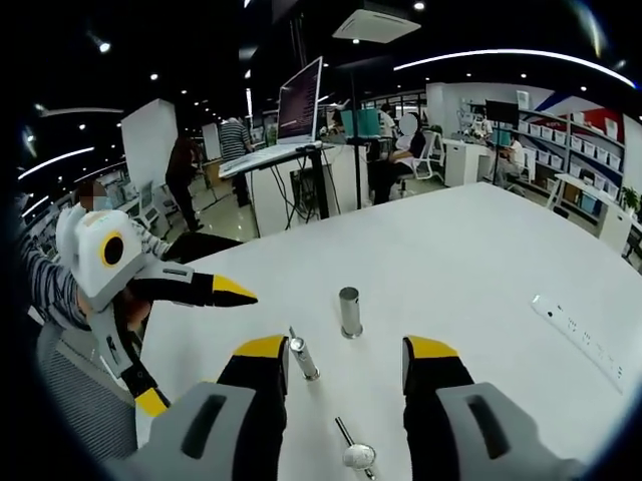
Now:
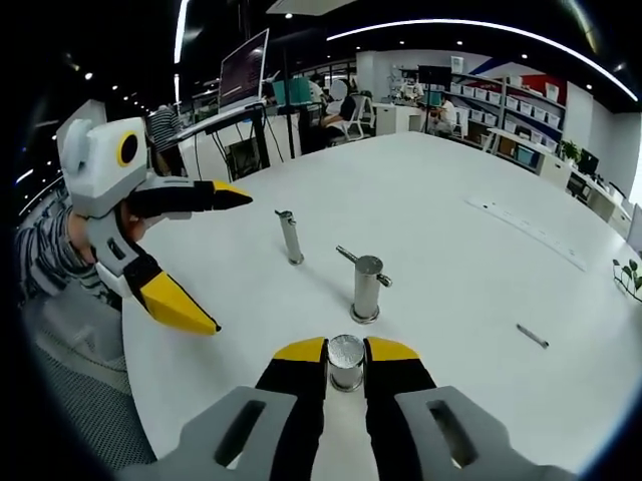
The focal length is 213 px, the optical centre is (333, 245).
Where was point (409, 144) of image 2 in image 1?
[478, 204]
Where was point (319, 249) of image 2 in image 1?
[337, 367]
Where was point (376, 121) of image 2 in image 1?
[446, 160]
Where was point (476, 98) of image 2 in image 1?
[543, 138]
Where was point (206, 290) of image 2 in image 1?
[213, 373]
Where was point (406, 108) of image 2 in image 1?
[476, 147]
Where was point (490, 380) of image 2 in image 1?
out of view
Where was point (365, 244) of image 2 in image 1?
[392, 372]
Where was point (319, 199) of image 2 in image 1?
[359, 288]
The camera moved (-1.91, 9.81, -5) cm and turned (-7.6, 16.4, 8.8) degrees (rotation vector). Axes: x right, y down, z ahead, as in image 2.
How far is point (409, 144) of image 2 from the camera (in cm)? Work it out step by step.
Match in image 1: (478, 204)
Lens distortion: too large to triangulate
Depth: about 65.1 cm
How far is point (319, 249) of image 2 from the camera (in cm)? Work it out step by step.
Match in image 1: (337, 367)
Lens distortion: too large to triangulate
Depth: about 25.6 cm
